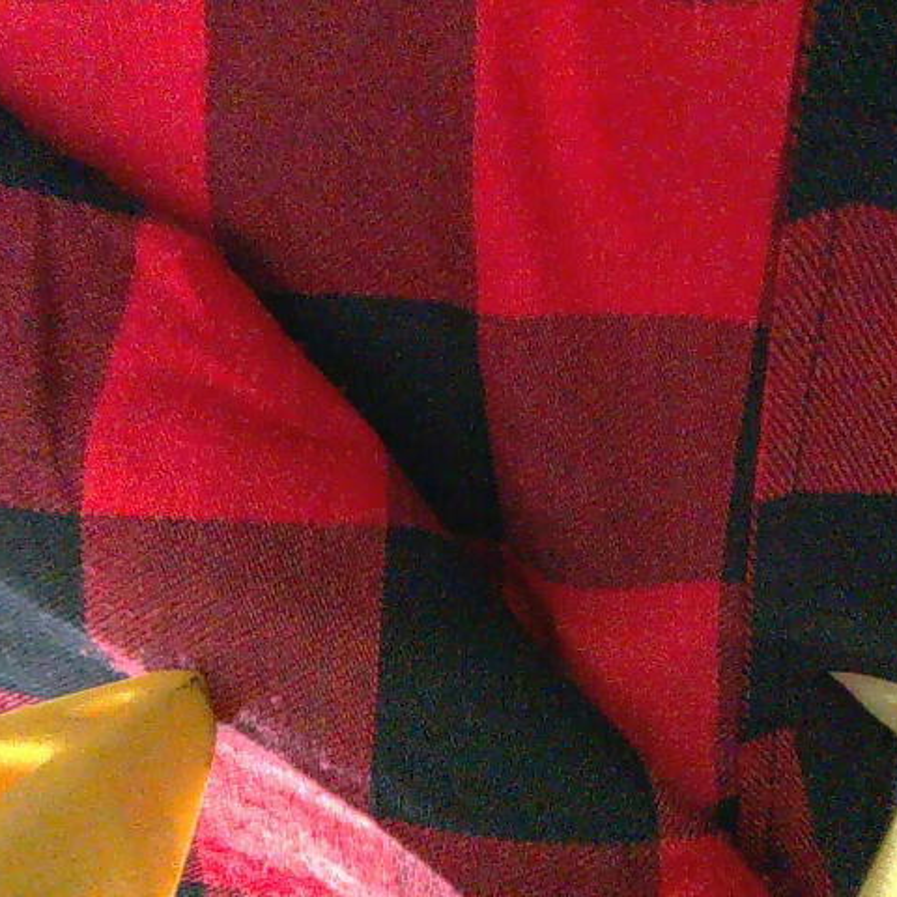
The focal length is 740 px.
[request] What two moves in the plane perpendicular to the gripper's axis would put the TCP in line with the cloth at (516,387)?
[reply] right 0.1 cm, up 3.4 cm
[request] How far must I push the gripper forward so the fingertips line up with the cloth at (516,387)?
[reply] 2.6 cm
